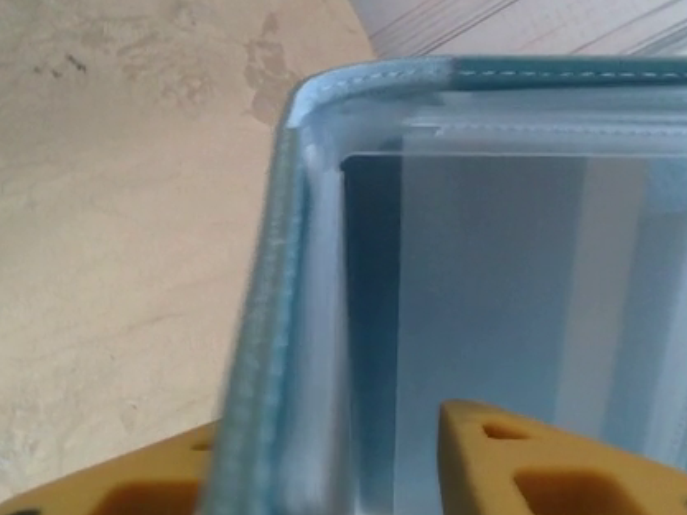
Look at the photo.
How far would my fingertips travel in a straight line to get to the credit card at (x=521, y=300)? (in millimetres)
36 millimeters

